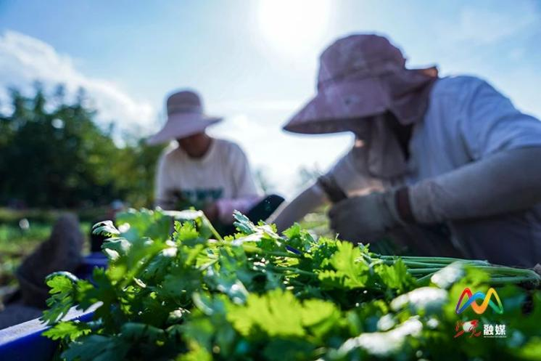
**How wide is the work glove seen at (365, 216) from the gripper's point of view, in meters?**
approximately 0.11 m

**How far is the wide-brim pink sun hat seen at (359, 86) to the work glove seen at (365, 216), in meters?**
approximately 0.34 m

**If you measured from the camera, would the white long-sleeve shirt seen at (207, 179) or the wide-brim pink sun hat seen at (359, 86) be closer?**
the wide-brim pink sun hat

